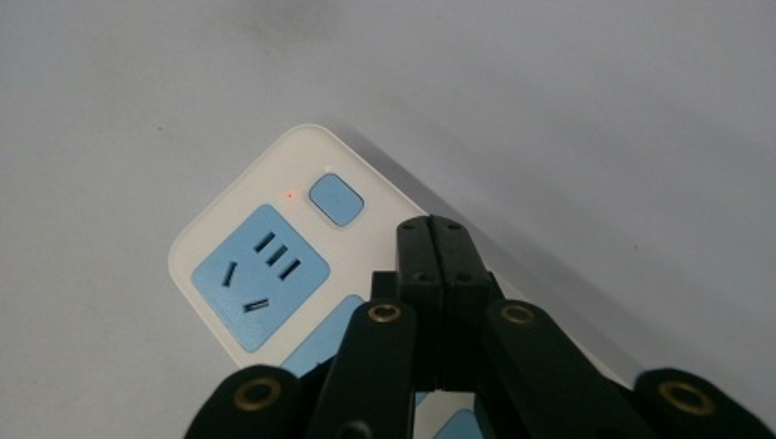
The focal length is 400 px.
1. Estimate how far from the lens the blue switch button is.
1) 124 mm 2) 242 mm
1)
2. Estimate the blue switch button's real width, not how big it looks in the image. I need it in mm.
11 mm
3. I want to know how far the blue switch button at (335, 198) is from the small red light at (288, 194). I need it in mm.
16 mm
